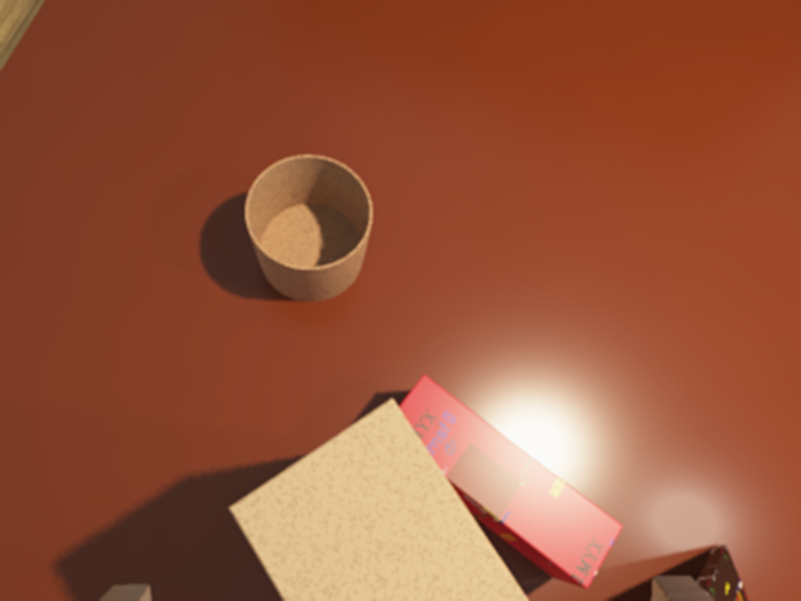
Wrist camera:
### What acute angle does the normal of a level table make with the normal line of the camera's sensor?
19°

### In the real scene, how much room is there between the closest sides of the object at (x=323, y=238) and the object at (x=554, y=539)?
0.09 m

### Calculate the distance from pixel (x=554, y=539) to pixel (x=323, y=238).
0.26 m

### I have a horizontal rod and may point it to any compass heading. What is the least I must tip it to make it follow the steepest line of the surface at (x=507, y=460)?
0°

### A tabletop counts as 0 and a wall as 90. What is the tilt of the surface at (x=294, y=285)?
88°

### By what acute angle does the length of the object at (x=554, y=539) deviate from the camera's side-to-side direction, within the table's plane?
37°

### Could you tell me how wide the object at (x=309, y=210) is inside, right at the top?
0.08 m

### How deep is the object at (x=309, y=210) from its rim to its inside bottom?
0.07 m

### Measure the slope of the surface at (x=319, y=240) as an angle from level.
0°

